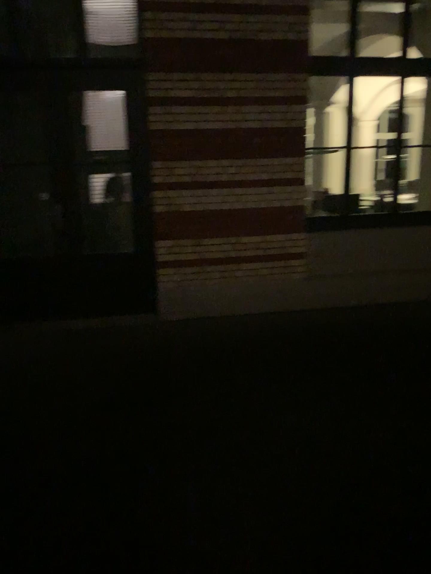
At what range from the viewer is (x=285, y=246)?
495 cm

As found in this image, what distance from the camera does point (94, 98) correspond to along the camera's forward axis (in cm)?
453

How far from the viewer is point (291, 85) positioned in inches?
180

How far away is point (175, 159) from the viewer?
15.0 feet

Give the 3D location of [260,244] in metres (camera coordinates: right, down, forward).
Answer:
(0.47, -0.37, 4.91)

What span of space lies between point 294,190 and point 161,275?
160cm

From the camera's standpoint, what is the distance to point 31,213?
15.4ft

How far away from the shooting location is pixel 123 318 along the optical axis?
4.91 m

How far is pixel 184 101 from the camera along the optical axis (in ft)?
14.7

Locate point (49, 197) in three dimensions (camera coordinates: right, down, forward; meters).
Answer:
(-1.62, -0.82, 4.68)

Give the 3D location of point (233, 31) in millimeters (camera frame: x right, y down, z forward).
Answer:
(175, -2308, 4398)

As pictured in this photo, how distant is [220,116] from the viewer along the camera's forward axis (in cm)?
455

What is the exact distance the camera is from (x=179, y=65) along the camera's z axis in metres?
4.39

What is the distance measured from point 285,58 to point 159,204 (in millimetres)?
1829
